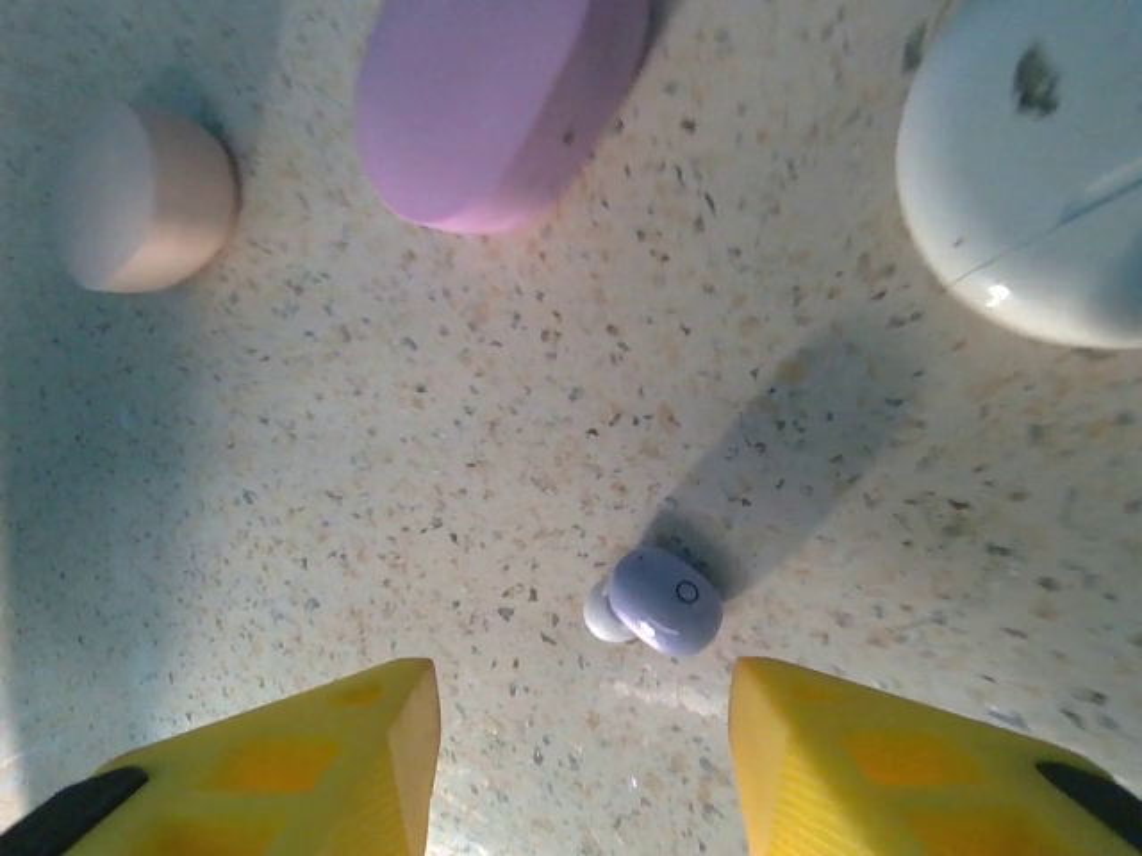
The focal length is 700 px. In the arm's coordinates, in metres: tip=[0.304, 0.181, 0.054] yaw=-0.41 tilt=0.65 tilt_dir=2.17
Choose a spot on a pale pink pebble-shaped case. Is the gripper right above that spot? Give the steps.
Pale pink pebble-shaped case: pixel (486, 97)
Where the gripper would land: (681, 617)
Gap right in the picture ~ -0.027 m
Gap up in the picture ~ 0.085 m
Picture right, in the arm's axes = (cos(yaw), sin(yaw)) = (cos(-0.41), sin(-0.41)) = (0.917, -0.399)
Picture up, in the arm's axes = (-sin(yaw), cos(yaw)) = (0.399, 0.917)
Move = gap right * picture right + gap up * picture up = -0.027 * (0.917, -0.399) + 0.085 * (0.399, 0.917) = (0.009, 0.089) m
Target = tip + move = (0.304, 0.181) + (0.009, 0.089) = (0.313, 0.270) m
Distance to move = sqrt(0.009**2 + 0.089**2) = 0.089 m
Lined up (within 0.02 m)? 0.089 >= 0.02, so no
